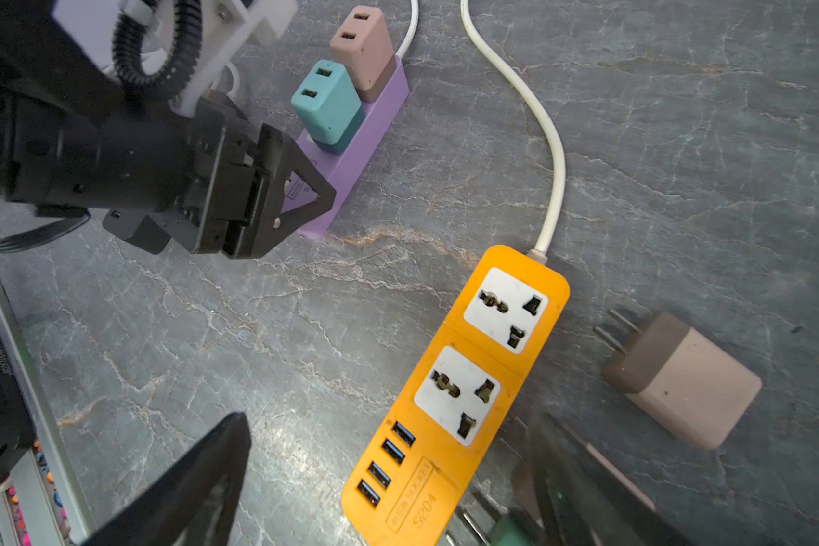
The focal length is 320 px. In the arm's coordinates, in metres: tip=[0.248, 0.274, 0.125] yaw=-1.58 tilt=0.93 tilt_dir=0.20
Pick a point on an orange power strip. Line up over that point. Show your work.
Orange power strip: pixel (464, 383)
Spot straight below the gripper: (427, 420)
Offset right in the picture ≈ 0.021 m
Offset up in the picture ≈ 0.016 m
Picture right, in the arm's axes = (cos(yaw), sin(yaw)) = (cos(-1.58), sin(-1.58)) = (-0.009, -1.000)
Picture up, in the arm's axes = (-sin(yaw), cos(yaw)) = (1.000, -0.009)
Move = offset right × picture right + offset up × picture up = 0.021 × (-0.009, -1.000) + 0.016 × (1.000, -0.009) = (0.016, -0.021) m
Target = tip + move = (0.248, 0.274) + (0.016, -0.021) = (0.264, 0.253) m
Distance to move = √(0.016² + (-0.021)²) = 0.026 m
Lined up already (within 0.02 m)? 0.026 ≥ 0.02, so no
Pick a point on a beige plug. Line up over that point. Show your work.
Beige plug: pixel (685, 383)
Spot straight below the gripper: (427, 420)
Offset right in the picture ≈ 0.120 m
Offset up in the picture ≈ 0.014 m
Picture right, in the arm's axes = (cos(yaw), sin(yaw)) = (cos(-1.58), sin(-1.58)) = (-0.009, -1.000)
Picture up, in the arm's axes = (-sin(yaw), cos(yaw)) = (1.000, -0.009)
Move = offset right × picture right + offset up × picture up = 0.120 × (-0.009, -1.000) + 0.014 × (1.000, -0.009) = (0.013, -0.120) m
Target = tip + move = (0.248, 0.274) + (0.013, -0.120) = (0.261, 0.154) m
Distance to move = √(0.013² + (-0.120)²) = 0.121 m
Lined up already (within 0.02 m)? 0.121 ≥ 0.02, so no
